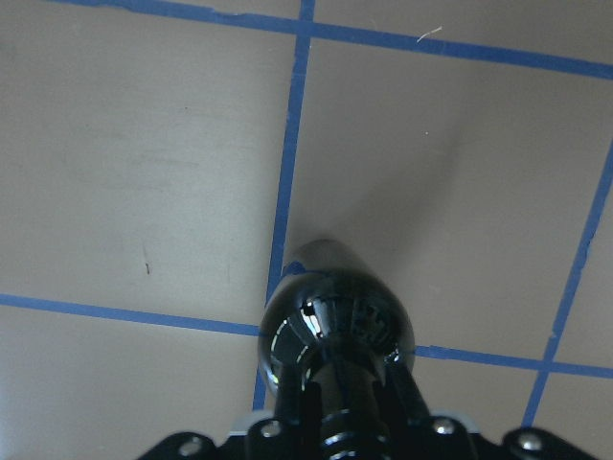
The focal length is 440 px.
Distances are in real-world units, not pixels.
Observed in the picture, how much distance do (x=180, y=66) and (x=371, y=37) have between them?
0.449ft

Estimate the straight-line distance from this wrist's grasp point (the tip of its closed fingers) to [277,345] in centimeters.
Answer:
4.3

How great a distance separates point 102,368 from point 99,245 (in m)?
0.113

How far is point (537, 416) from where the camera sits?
393 millimetres

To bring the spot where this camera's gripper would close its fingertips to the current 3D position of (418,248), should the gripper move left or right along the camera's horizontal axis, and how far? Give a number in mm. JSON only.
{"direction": "right", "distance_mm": 74}

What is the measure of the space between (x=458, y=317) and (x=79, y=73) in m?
0.348

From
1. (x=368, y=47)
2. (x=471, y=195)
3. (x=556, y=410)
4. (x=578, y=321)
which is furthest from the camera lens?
(x=556, y=410)

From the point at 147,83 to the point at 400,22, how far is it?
0.606ft

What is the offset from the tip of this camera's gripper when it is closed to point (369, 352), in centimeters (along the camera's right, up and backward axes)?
(1.1, 1.0, -1.4)

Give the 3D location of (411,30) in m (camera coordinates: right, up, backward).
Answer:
(0.070, 0.139, -0.309)

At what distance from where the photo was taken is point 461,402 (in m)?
0.390

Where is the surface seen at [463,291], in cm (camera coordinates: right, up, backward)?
(12.4, -5.1, -36.2)

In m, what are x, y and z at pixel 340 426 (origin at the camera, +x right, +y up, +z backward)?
(0.008, -0.054, -0.121)

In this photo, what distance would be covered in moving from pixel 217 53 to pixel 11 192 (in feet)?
0.638

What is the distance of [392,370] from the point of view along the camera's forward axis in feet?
0.497

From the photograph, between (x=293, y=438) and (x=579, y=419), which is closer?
(x=293, y=438)

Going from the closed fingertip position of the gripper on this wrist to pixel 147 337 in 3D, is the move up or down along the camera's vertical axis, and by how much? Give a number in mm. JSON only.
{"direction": "down", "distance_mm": 34}

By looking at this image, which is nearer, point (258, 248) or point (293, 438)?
point (293, 438)

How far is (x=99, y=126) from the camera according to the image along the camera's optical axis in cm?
32.9

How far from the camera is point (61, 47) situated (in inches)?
12.37

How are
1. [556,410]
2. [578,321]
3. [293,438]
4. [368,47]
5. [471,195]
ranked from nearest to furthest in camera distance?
[293,438], [368,47], [471,195], [578,321], [556,410]

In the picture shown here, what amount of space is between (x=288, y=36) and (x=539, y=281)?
27.2 cm

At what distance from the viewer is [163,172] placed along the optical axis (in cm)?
33.8

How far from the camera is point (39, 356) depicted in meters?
0.383

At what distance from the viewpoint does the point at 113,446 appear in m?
0.409

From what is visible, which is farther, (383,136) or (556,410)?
(556,410)

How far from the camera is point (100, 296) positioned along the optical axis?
0.367 m
